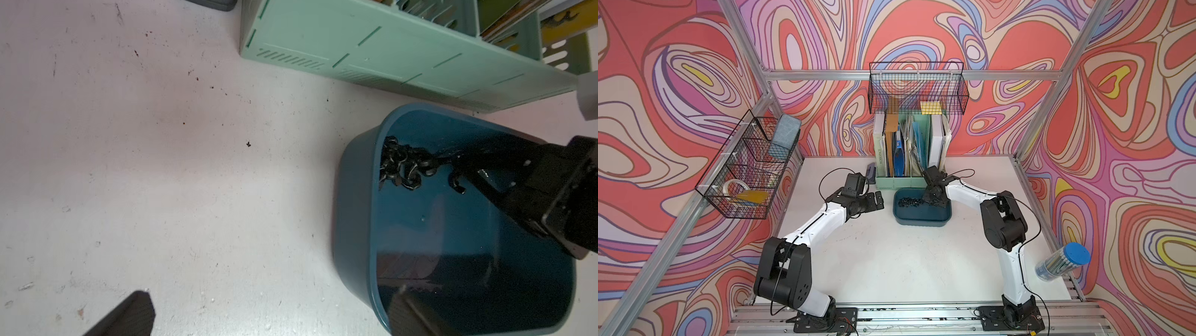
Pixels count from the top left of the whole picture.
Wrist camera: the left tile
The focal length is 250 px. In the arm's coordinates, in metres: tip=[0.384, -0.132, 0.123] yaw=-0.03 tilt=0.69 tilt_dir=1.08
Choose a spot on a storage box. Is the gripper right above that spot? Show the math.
Storage box: at (352, 223)
Where the gripper would land: (222, 253)
Offset right in the image ≈ 0.090 m
Offset up in the image ≈ 0.022 m
Image right, in the arm's axes = (cos(yaw), sin(yaw)) = (cos(-0.03), sin(-0.03)) = (1.000, -0.030)
Image up, in the arm's axes = (-sin(yaw), cos(yaw)) = (0.030, 1.000)
Move = offset right × image right + offset up × image up = 0.090 × (1.000, -0.030) + 0.022 × (0.030, 1.000) = (0.091, 0.019) m
Target = tip + move = (0.384, -0.132) + (0.091, 0.019) = (0.475, -0.113) m
Length of the move = √(0.091² + 0.019²) = 0.093 m
Lined up (within 0.02 m)? 0.093 ≥ 0.02, so no
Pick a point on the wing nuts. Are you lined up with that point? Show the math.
Wing nuts: at (399, 171)
Where the gripper would land: (222, 253)
Offset right in the image ≈ 0.175 m
Offset up in the image ≈ 0.065 m
Image right, in the arm's axes = (cos(yaw), sin(yaw)) = (cos(-0.03), sin(-0.03)) = (1.000, -0.030)
Image up, in the arm's axes = (-sin(yaw), cos(yaw)) = (0.030, 1.000)
Move = offset right × image right + offset up × image up = 0.175 × (1.000, -0.030) + 0.065 × (0.030, 1.000) = (0.177, 0.060) m
Target = tip + move = (0.384, -0.132) + (0.177, 0.060) = (0.561, -0.072) m
Length of the move = √(0.177² + 0.060²) = 0.187 m
Lined up (within 0.02 m)? 0.187 ≥ 0.02, so no
